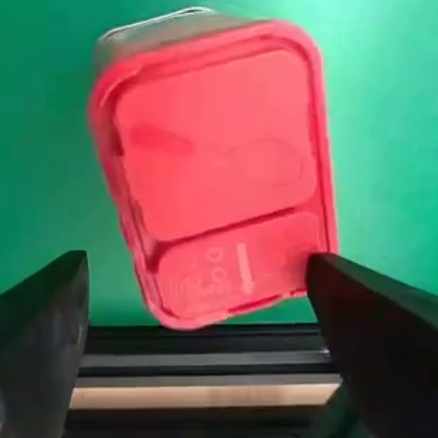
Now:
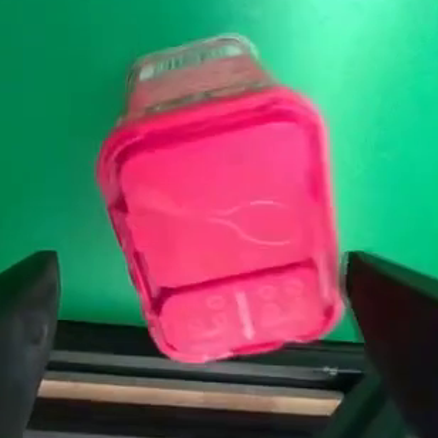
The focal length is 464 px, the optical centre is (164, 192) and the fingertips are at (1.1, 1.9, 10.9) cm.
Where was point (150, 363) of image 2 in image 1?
[152, 362]
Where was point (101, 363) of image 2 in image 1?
[105, 365]
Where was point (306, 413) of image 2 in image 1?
[306, 403]
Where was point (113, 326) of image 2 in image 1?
[105, 328]
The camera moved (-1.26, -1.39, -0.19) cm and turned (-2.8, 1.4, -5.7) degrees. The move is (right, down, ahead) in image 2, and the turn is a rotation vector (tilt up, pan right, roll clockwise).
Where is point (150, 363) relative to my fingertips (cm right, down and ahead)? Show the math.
Same point in image 1: (152, 362)
Lens distortion: small
Without the rotation = (152, 362) rotated by (2.8, -1.4, 5.7) degrees = (125, 334)
Shift in y = 334 - 363 = -29 px
Pixels from centre = 334 - 192 = 142 px
Depth = (focal length · move down - pixels from centre · move ahead) / shift = (464 · (-1.39) - 142 · (-0.19)) / (-29) = (-644.96 - (-26.98)) / (-29) = -617.98 / (-29) = 21.3 cm
Right of the camera = (x - centre x) · depth / focal length = (150 - 164) · 21.3 / 464 = -0.6 cm
Down from the camera = (y - centre y) · depth / focal length = (363 - 192) · 21.3 / 464 = 7.8 cm
From the fingertips = (right, down, depth) - fingertips = (-0.6, 7.8, 21.3) - (1.1, 1.9, 10.9) = (-1.7, 5.9, 10.4) cm
Is that point where the fingertips would close? no
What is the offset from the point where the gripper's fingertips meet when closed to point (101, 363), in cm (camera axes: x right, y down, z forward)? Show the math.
Same point in image 1: (105, 365)
Lens distortion: small
Without the rotation = (105, 365) rotated by (2.8, -1.4, 5.7) degrees = (79, 333)
Shift in y = 333 - 363 = -30 px
Pixels from centre = 333 - 192 = 141 px
Depth = (focal length · move down - pixels from centre · move ahead) / shift = (464 · (-1.39) - 141 · (-0.19)) / (-30) = (-644.96 - (-26.79)) / (-30) = -618.17 / (-30) = 20.6 cm
Right of the camera = (x - centre x) · depth / focal length = (101 - 164) · 20.6 / 464 = -2.8 cm
Down from the camera = (y - centre y) · depth / focal length = (363 - 192) · 20.6 / 464 = 7.6 cm
From the fingertips = (right, down, depth) - fingertips = (-2.8, 7.6, 20.6) - (1.1, 1.9, 10.9) = (-3.9, 5.7, 9.7) cm
Is that point where the fingertips would close? no
